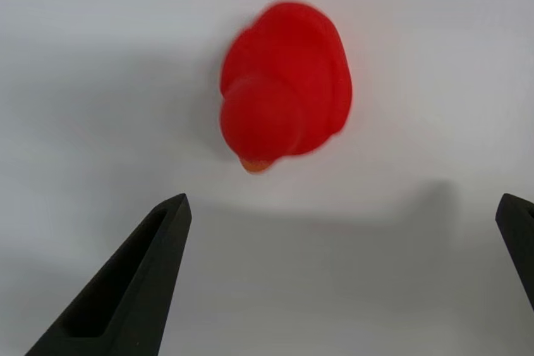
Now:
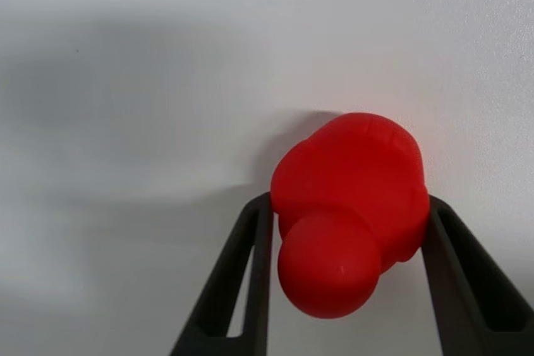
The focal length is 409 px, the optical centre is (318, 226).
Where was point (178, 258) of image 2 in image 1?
[177, 156]
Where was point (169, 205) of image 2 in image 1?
[171, 105]
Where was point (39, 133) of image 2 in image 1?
[69, 41]
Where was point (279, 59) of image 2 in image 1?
out of view
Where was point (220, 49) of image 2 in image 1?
out of view
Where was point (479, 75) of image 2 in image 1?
out of view
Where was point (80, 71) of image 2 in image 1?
out of view
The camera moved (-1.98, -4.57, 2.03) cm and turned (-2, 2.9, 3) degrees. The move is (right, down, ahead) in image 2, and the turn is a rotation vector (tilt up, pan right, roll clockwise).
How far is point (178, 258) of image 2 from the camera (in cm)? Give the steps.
Same point in image 1: (177, 156)
Lens distortion: small
Corrected for the turn = (177, 156) rotated by (2, -2.9, -3) degrees = (148, 148)
Disparity in y = 148 − 258 = -110 px
Pixels from centre = 148 − 226 = -78 px
Depth = (focal length × move down − pixels from centre × move ahead) / disparity = (409 × (-4.57) − (-78) × 2.03) / (-110) = (-1869.13 − (-158.34)) / (-110) = -1710.79 / (-110) = 15.6 cm
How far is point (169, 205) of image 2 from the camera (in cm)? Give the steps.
Same point in image 1: (171, 105)
Lens distortion: small
Corrected for the turn = (171, 105) rotated by (2, -2.9, -3) degrees = (139, 95)
Disparity in y = 95 − 205 = -110 px
Pixels from centre = 95 − 226 = -131 px
Depth = (focal length × move down − pixels from centre × move ahead) / disparity = (409 × (-4.57) − (-131) × 2.03) / (-110) = (-1869.13 − (-265.93)) / (-110) = -1603.2 / (-110) = 14.6 cm
